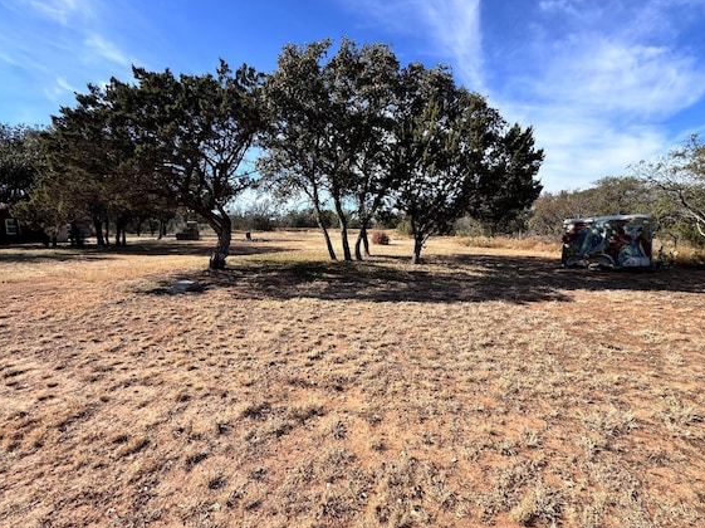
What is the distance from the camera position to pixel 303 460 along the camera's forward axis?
2.74 meters

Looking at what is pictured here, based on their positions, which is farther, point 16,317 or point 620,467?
point 16,317

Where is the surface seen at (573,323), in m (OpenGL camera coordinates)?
(4.41, -1.19, -6.64)

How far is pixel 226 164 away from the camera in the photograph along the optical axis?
1138cm

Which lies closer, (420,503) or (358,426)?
(420,503)

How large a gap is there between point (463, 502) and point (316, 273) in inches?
433

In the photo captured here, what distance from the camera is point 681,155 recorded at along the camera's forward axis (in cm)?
1237

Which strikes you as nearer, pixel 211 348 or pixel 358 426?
pixel 358 426

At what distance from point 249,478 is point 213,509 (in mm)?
322

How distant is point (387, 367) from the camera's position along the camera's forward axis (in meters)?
4.61

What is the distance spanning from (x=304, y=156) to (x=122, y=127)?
5857mm

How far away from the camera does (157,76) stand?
977 centimetres

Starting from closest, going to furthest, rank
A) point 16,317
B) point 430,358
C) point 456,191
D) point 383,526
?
1. point 383,526
2. point 430,358
3. point 16,317
4. point 456,191

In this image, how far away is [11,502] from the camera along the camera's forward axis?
2.37m

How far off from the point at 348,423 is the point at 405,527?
49.0 inches

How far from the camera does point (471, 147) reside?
42.9 ft

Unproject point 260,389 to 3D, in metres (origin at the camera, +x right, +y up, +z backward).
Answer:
(-1.04, -1.43, -3.97)

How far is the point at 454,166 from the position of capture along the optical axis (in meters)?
14.0

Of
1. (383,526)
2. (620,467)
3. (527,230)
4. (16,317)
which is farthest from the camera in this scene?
(527,230)

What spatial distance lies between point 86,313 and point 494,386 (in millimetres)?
7552

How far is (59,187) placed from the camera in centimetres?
1179

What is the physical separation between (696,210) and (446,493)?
18.1 m

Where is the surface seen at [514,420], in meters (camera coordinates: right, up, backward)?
(1.59, -1.53, -3.28)
